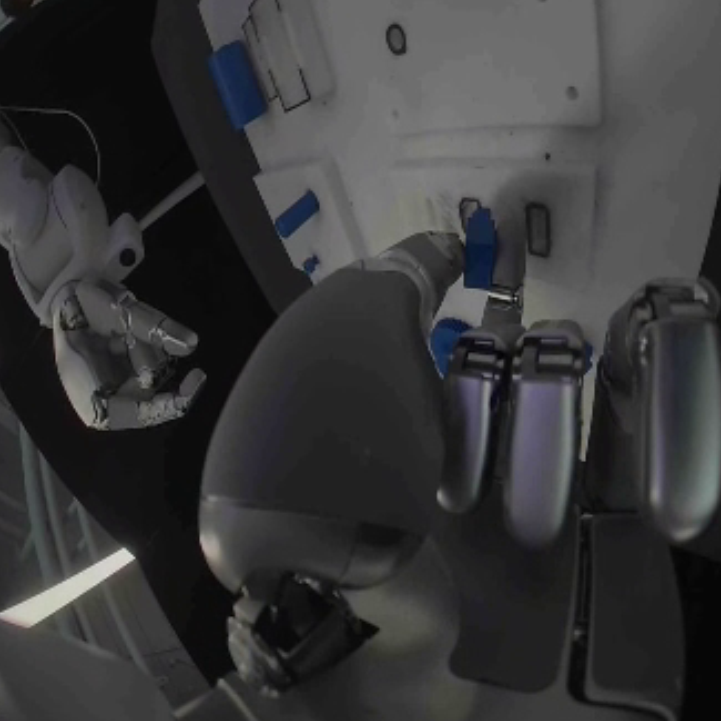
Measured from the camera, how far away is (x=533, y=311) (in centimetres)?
16.0

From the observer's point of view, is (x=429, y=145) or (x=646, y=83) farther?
(x=429, y=145)

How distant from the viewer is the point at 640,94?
0.179 ft

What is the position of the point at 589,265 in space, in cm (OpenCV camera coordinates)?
(10.2, -3.2, 10.5)

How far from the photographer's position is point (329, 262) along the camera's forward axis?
0.29 meters

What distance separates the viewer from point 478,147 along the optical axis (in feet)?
0.40

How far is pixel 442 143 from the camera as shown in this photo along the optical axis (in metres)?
0.14

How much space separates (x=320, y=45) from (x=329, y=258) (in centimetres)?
15.8

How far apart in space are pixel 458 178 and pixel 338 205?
11.7 cm

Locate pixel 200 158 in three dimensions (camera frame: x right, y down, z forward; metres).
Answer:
(-0.320, -0.288, 0.485)

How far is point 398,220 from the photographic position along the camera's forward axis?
7.87 inches

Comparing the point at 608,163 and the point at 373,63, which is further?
the point at 373,63

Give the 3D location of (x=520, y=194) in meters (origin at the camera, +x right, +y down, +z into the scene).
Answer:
(0.071, -0.059, 0.112)

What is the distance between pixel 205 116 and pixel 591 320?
510 mm

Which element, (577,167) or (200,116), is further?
(200,116)

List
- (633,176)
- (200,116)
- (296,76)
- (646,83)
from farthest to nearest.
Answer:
(200,116) → (296,76) → (633,176) → (646,83)

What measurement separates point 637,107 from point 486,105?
0.06m

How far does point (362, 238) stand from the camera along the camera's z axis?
24.7 centimetres

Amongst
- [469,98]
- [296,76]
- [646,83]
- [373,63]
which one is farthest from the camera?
[296,76]

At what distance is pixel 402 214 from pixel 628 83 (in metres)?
0.14

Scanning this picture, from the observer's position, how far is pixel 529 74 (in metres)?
0.08

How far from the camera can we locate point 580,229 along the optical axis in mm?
99

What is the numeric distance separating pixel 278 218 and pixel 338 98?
0.300ft
